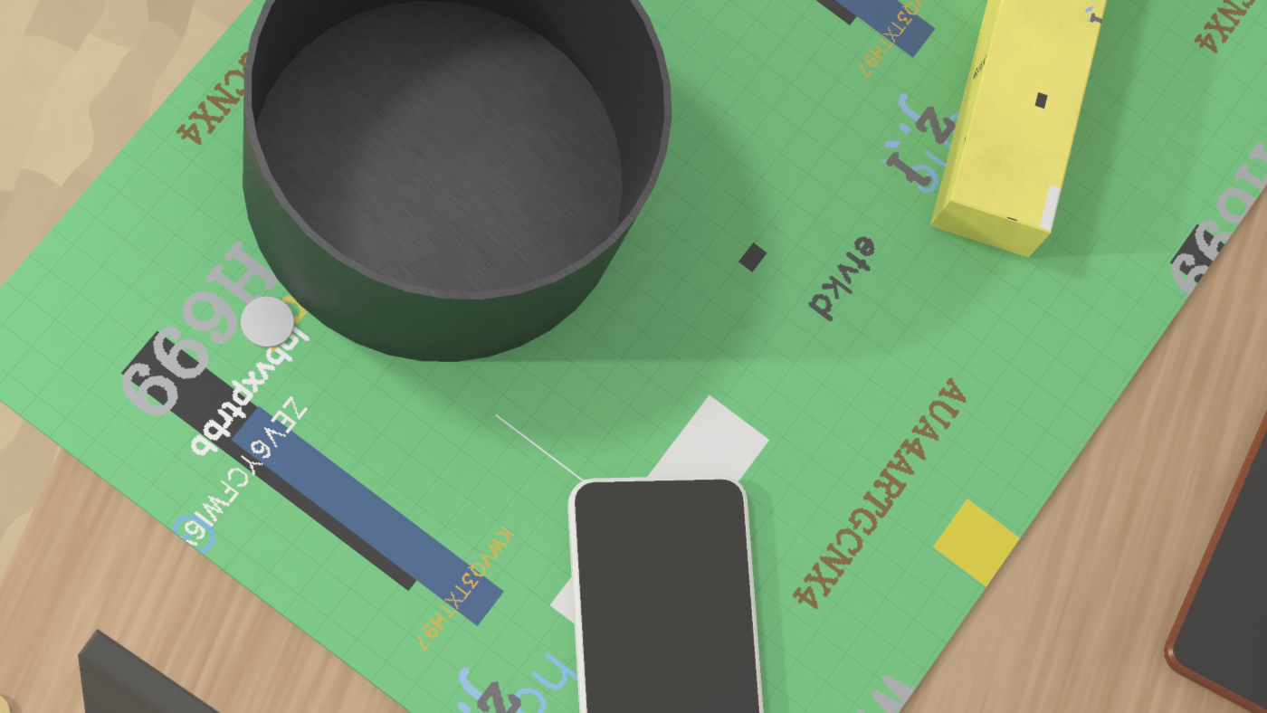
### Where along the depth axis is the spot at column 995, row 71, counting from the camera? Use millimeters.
1236 mm.

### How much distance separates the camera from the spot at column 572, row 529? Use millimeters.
1176 mm.

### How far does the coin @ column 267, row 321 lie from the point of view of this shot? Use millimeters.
1185 mm.

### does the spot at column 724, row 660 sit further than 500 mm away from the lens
Yep.

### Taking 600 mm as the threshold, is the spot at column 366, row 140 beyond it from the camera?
Yep.

